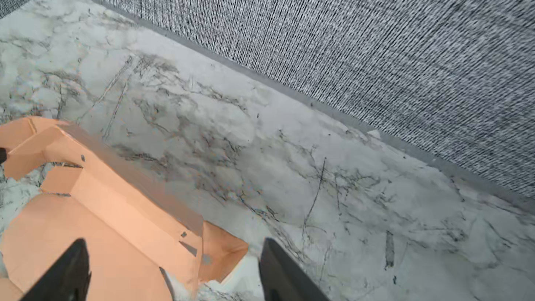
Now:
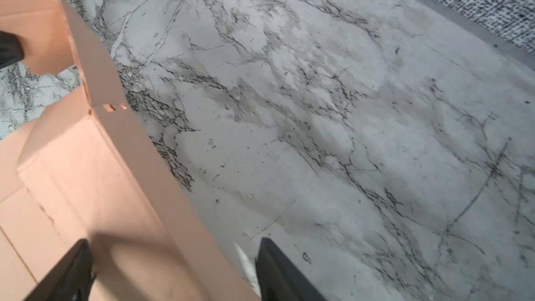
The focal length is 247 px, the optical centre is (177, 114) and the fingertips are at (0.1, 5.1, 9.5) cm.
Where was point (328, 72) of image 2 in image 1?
[220, 137]
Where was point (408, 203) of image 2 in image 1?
[280, 212]
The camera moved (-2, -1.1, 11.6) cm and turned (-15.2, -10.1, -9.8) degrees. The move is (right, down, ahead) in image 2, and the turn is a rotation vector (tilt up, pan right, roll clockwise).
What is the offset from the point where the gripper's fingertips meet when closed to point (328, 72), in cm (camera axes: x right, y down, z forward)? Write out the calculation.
In image 1: (220, 137)
Lens distortion: small
With the camera's turn undone = (220, 137) rotated by (15.2, 10.1, 9.8) degrees = (268, 82)
Parallax in x = 268 - 328 = -60 px
Pixels from centre = 268 - 177 = 91 px
Depth = (focal length * move right - pixels from centre * move ahead) / parallax = (247 * (-2) - 91 * 11.6) / (-60) = (-494 - 1055.6) / (-60) = -1549.6 / (-60) = 25.8 cm
Right of the camera: about 15.8 cm
Down from the camera: about -4.1 cm
Offset = (right, down, depth) - fingertips = (15.8, -4.1, 25.8) - (0.1, 5.1, 9.5) = (15.7, -9.2, 16.3) cm
Between the fingers? no
